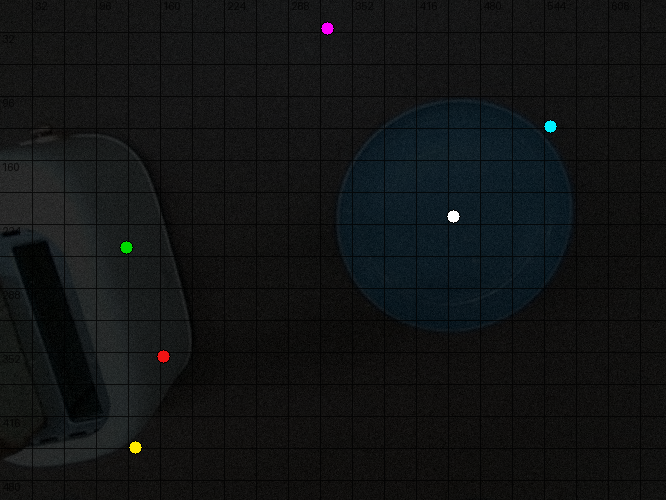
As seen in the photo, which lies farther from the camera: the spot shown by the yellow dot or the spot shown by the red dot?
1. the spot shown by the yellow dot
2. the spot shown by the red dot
1

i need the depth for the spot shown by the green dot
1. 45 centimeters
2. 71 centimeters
1

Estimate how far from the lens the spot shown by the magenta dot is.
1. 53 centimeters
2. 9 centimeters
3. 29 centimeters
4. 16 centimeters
1

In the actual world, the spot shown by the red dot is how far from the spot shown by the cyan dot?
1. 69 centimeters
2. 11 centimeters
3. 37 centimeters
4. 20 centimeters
3

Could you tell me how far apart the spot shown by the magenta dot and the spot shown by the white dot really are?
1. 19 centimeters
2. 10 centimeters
1

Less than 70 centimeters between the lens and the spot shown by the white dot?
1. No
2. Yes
2

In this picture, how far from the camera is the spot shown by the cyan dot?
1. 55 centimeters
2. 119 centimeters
1

